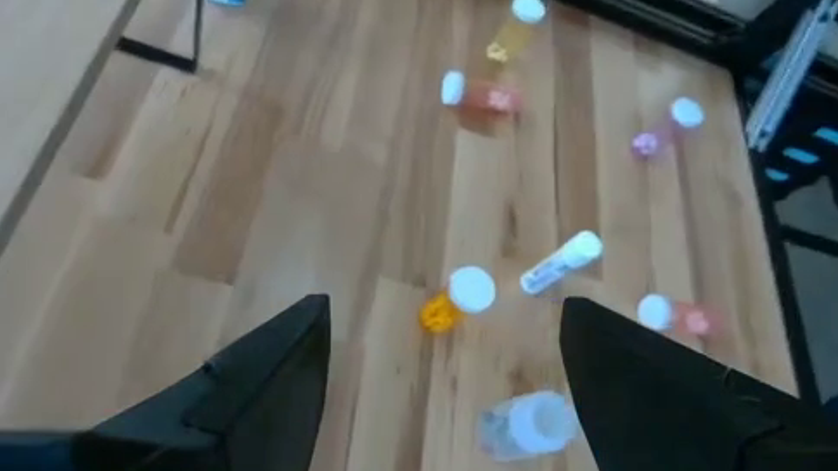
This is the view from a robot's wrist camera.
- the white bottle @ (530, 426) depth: 30.2 centimeters.
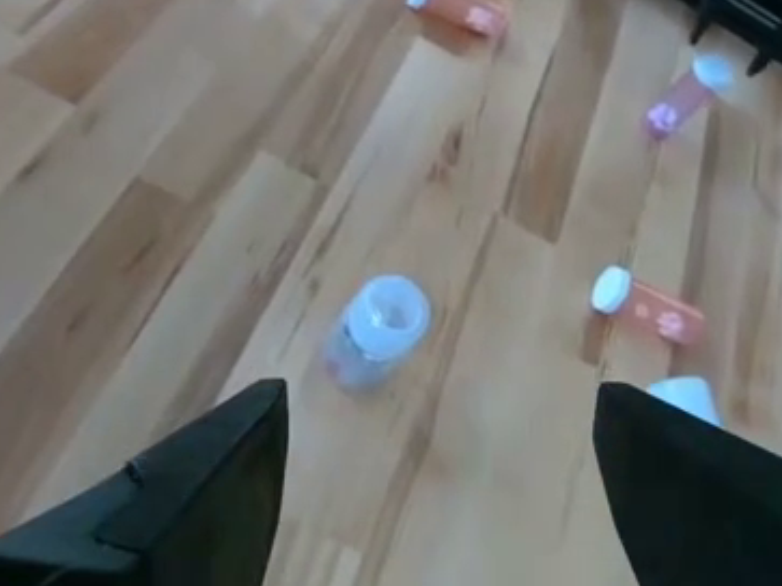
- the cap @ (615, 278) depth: 40.1 centimeters.
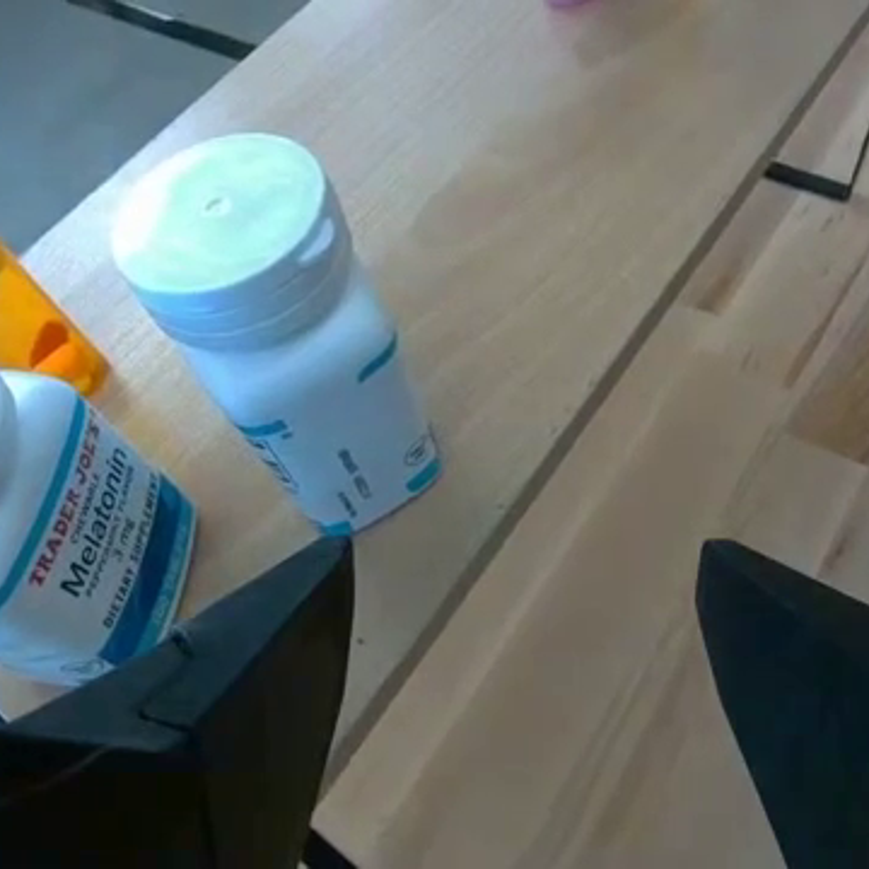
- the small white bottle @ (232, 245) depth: 12.9 centimeters.
